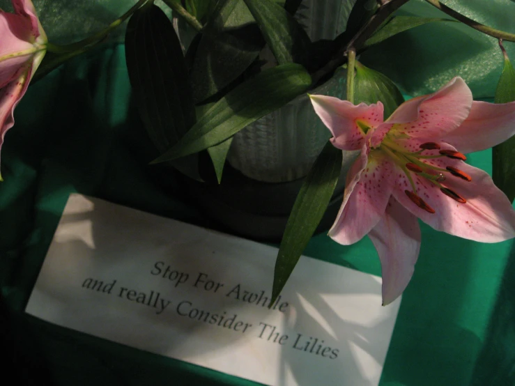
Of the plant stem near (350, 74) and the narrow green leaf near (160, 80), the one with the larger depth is the narrow green leaf.
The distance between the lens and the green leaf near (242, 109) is 0.529 metres.
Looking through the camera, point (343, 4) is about 0.652 metres away.
